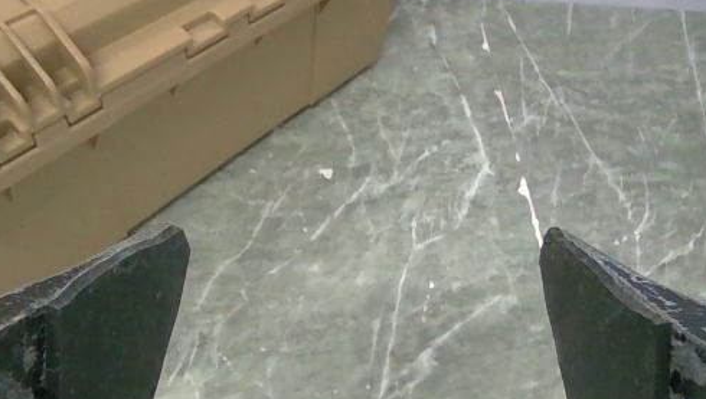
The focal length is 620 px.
> In this picture, how far from the camera is the spot at pixel x=159, y=134?
A: 254 mm
B: 431 mm
C: 732 mm
B
> In this picture, how far from the camera is the spot at pixel x=235, y=311?
A: 155 mm
B: 465 mm
C: 90 mm
D: 269 mm
B
> In this picture, how far from the camera is the spot at pixel x=507, y=164?
A: 1355 mm
B: 571 mm
C: 880 mm
D: 2087 mm
B
> In this picture, how far from the camera is the spot at pixel x=130, y=271?
A: 70 mm
B: 41 mm
C: 120 mm
D: 204 mm
C
> In this picture, how far from the camera is the spot at pixel x=275, y=65?
A: 981 mm
B: 488 mm
C: 242 mm
B
> In this picture, how far from the camera is the spot at pixel x=653, y=241?
A: 533 mm
B: 303 mm
A
> Estimate depth: the spot at pixel x=473, y=212.
A: 274 mm
B: 535 mm
C: 141 mm
B
